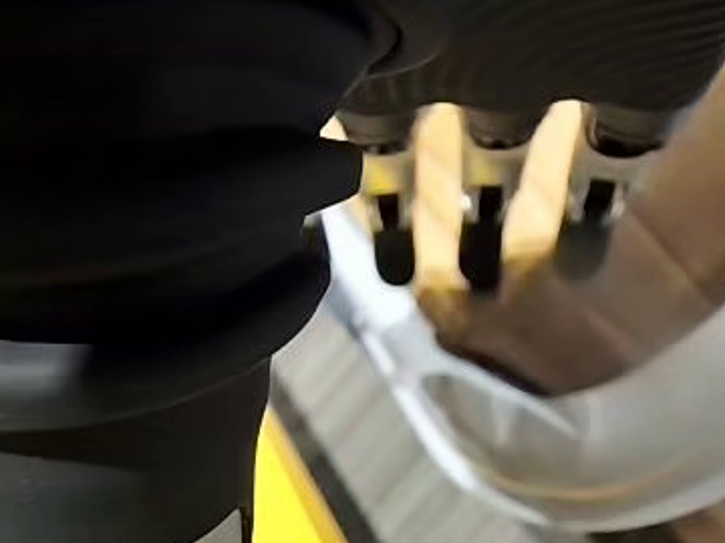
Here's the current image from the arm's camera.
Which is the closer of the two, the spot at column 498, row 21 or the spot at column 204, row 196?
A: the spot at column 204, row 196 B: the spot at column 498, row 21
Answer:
A: the spot at column 204, row 196
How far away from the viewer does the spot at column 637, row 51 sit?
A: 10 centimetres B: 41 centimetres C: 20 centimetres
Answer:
A: 10 centimetres
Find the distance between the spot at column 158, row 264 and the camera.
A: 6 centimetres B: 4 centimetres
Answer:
A: 6 centimetres
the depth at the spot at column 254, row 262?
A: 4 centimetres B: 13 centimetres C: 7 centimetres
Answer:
C: 7 centimetres
